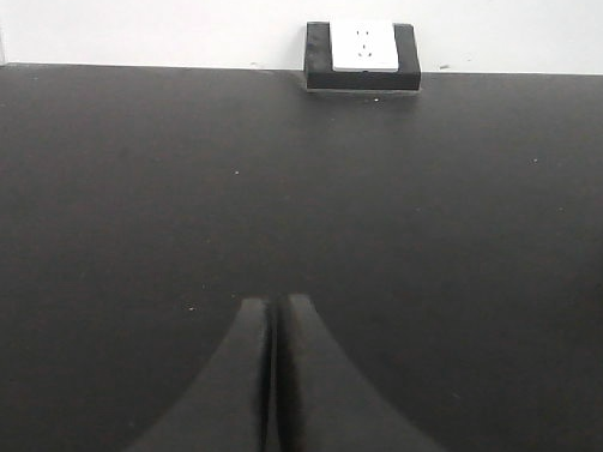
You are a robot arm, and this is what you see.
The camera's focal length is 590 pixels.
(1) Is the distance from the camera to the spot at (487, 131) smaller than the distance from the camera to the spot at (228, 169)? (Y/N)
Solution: N
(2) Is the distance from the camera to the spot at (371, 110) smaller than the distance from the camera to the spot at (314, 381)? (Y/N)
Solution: N
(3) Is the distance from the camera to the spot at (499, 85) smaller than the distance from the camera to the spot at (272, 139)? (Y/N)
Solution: N
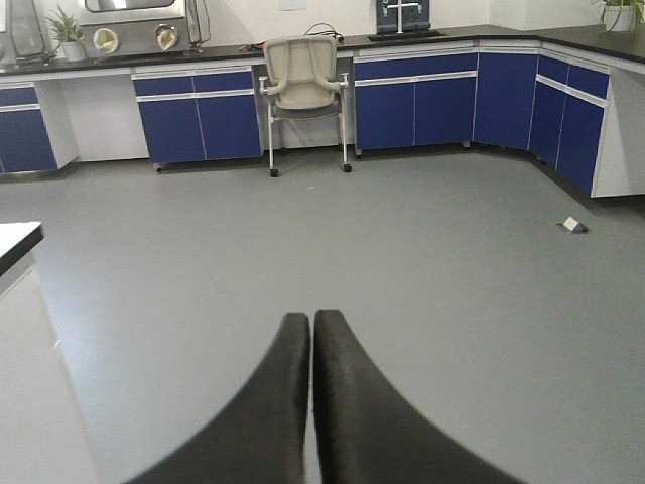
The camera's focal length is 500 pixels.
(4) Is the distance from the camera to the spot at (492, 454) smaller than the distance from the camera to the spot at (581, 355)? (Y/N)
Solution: Y
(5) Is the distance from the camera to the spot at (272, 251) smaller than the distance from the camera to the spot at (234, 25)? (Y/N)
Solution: Y
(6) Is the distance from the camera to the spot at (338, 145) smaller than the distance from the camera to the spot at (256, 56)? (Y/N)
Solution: N
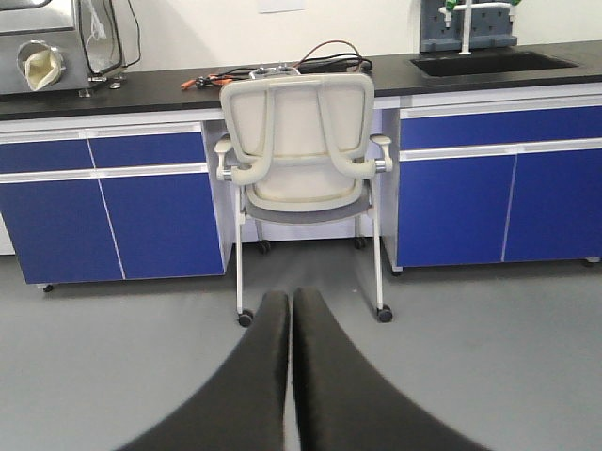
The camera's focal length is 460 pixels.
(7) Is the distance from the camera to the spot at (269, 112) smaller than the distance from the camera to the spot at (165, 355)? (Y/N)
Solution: Y
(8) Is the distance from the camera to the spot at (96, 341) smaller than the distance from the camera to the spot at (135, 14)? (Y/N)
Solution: Y
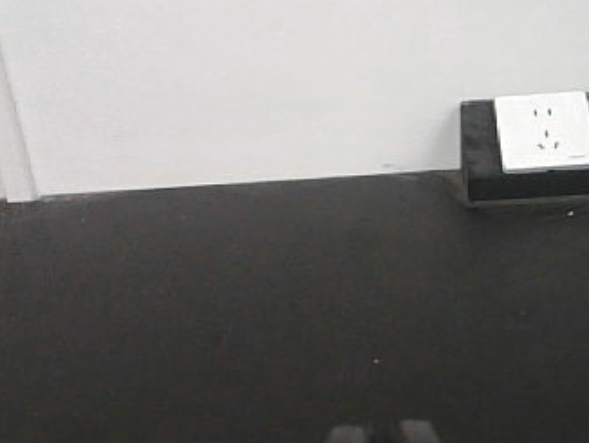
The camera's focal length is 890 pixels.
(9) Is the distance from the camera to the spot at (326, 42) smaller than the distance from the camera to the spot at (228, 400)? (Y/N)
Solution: N
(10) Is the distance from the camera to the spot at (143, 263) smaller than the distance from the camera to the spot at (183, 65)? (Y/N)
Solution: Y
